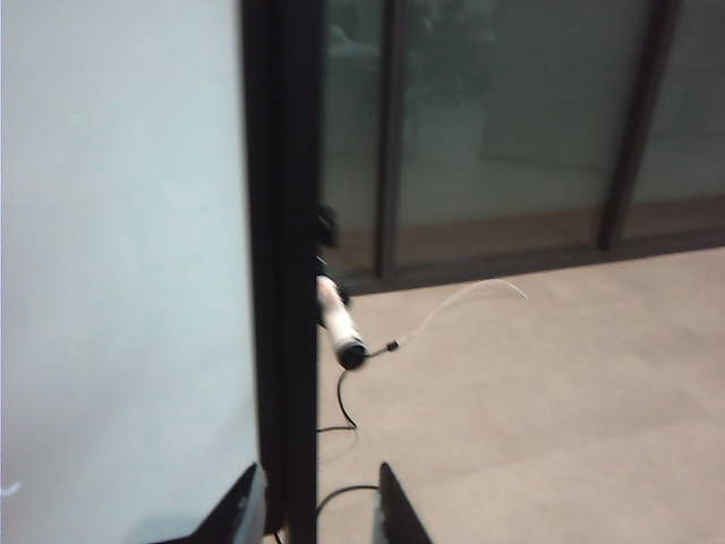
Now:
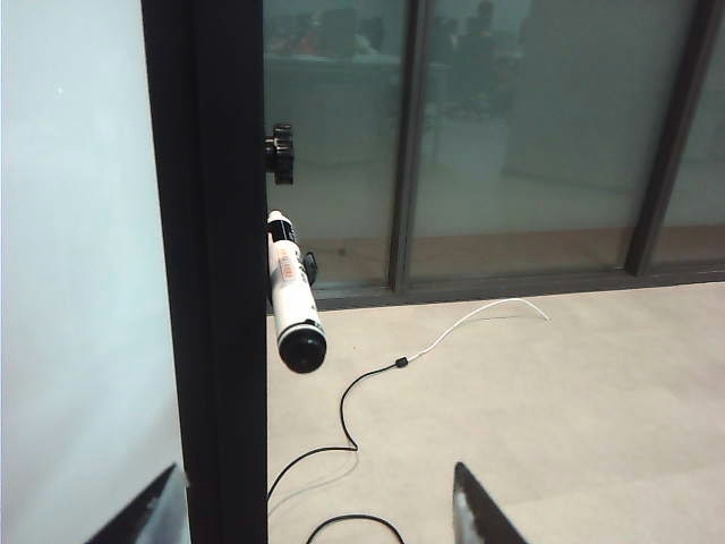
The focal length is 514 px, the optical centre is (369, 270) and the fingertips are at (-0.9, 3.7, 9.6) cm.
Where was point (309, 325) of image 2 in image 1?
[354, 340]
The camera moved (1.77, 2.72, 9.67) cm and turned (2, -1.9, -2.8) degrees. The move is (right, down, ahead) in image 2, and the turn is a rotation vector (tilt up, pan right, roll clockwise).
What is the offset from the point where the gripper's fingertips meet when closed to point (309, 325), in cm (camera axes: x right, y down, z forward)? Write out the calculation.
Same point in image 1: (354, 340)
Lens distortion: small
Corrected for the turn = (354, 340) rotated by (-2, 1.9, 2.8) degrees = (367, 358)
Disparity in x = 367 - 309 = 58 px
Pixels from centre = 367 - 369 = -2 px
Depth = (focal length · move right - pixels from centre · move ahead) / disparity = (514 · 1.77 - (-2) · 9.67) / 58 = (909.78 - (-19.34)) / 58 = 929.12 / 58 = 16.0 cm
Right of the camera = (x - centre x) · depth / focal length = (309 - 369) · 16.0 / 514 = -1.9 cm
Down from the camera = (y - centre y) · depth / focal length = (325 - 270) · 16.0 / 514 = 1.7 cm
Offset = (right, down, depth) - fingertips = (-1.9, 1.7, 16.0) - (-0.9, 3.7, 9.6) = (-1.0, -2.0, 6.4) cm
Is that point where the fingertips would close? no
